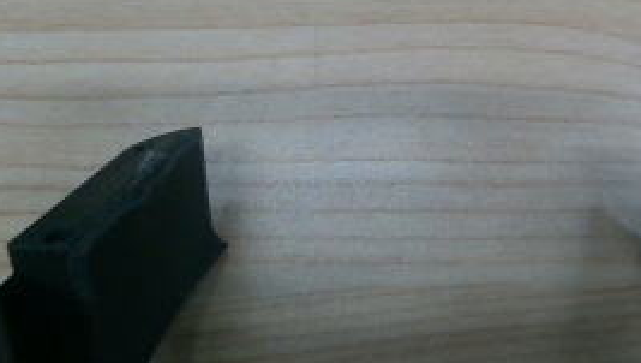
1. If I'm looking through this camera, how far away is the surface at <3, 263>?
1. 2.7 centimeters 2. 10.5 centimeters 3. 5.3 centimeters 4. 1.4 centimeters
2. 10.5 centimeters
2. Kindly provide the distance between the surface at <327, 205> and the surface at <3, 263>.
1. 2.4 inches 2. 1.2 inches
1. 2.4 inches
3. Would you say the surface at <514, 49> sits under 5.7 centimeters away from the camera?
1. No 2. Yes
1. No
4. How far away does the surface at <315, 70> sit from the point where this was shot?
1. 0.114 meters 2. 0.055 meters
1. 0.114 meters
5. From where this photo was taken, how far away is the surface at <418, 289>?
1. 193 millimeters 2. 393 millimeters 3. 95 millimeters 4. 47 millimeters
3. 95 millimeters
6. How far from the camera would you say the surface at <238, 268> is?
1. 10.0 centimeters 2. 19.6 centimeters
1. 10.0 centimeters
